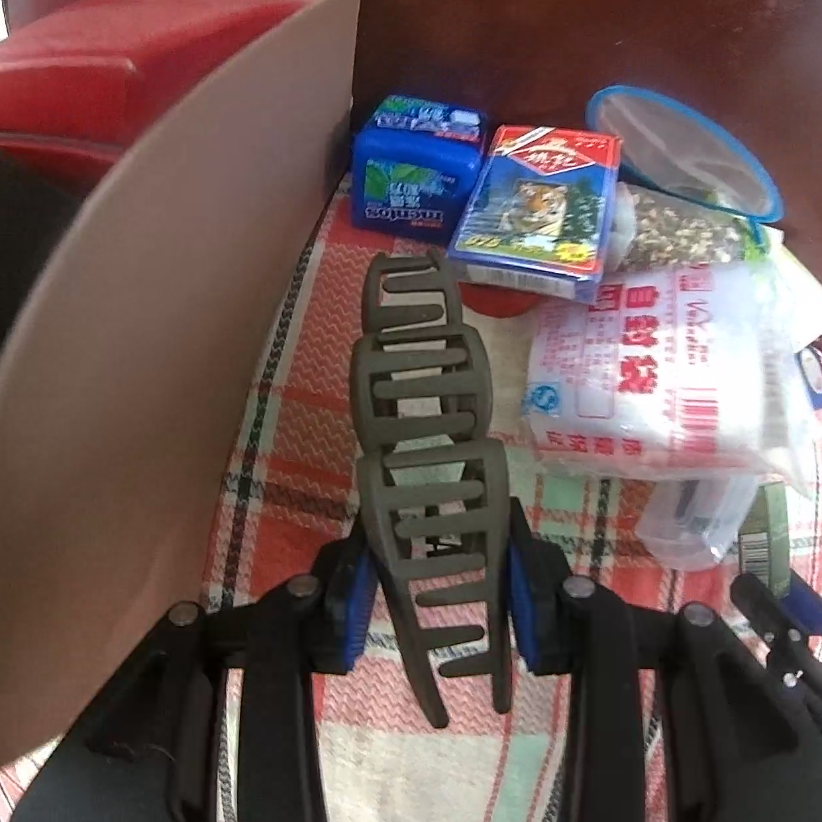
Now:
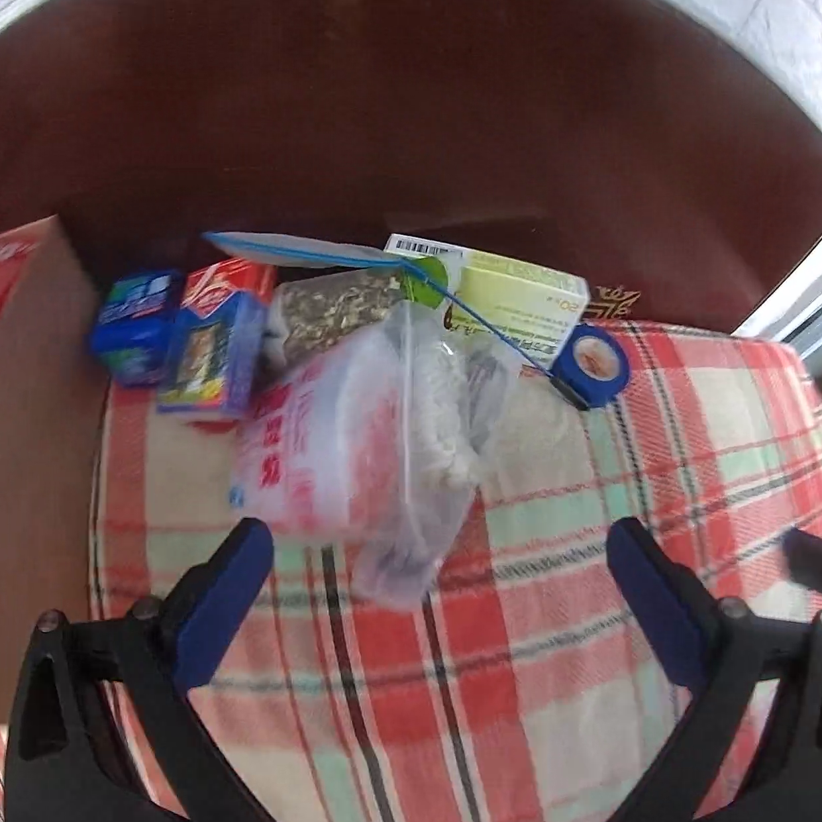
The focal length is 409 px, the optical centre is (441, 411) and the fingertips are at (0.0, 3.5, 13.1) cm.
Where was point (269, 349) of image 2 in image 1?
[613, 242]
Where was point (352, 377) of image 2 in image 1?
[762, 305]
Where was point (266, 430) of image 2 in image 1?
[625, 327]
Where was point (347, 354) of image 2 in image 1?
[745, 280]
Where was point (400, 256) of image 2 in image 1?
[731, 212]
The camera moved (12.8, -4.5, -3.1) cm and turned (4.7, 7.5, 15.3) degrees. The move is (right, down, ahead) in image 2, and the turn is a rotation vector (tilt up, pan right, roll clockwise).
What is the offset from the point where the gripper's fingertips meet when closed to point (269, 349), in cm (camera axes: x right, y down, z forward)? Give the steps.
Same point in image 1: (613, 242)
Lens distortion: too large to triangulate
Depth by eye ~ 20.7 cm
Right of the camera ~ -9.3 cm
Down from the camera ~ -3.4 cm
Offset = (right, down, depth) - fingertips = (-9.3, -3.4, 20.7) - (0.0, 3.5, 13.1) = (-9.3, -6.9, 7.6) cm
Between the fingers? no
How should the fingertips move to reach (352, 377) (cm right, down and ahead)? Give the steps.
Same point in image 1: (762, 305)
Lens distortion: too large to triangulate
Depth by eye ~ 16.9 cm
Right of the camera = (x - centre x) * depth / focal length = (352 - 441) * 16.9 / 409 = -3.7 cm
Down from the camera = (y - centre y) * depth / focal length = (377 - 411) * 16.9 / 409 = -1.4 cm
Offset = (right, down, depth) - fingertips = (-3.7, -1.4, 16.9) - (0.0, 3.5, 13.1) = (-3.7, -4.9, 3.8) cm
Between the fingers? no
